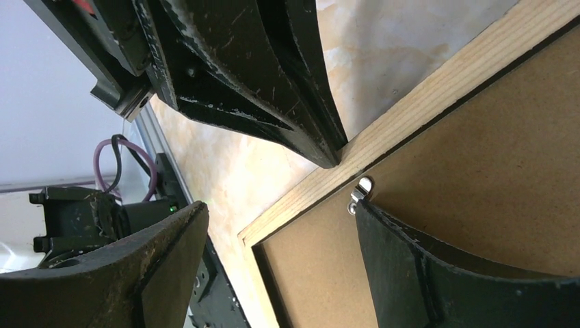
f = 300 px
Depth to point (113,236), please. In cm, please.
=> 30.2 centimetres
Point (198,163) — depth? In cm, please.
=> 33.4 centimetres
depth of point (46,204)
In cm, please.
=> 27.1 centimetres
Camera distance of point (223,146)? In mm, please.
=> 284 millimetres
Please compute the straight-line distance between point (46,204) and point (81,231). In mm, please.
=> 40 millimetres
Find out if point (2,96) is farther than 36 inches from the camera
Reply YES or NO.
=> NO
